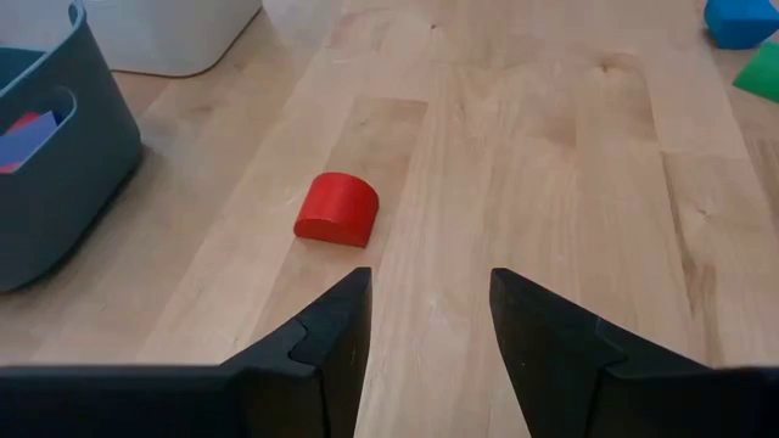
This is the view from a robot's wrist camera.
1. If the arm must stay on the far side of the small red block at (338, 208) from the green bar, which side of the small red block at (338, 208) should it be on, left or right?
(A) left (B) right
(A) left
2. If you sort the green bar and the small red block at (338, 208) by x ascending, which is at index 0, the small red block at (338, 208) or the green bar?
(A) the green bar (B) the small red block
(B) the small red block
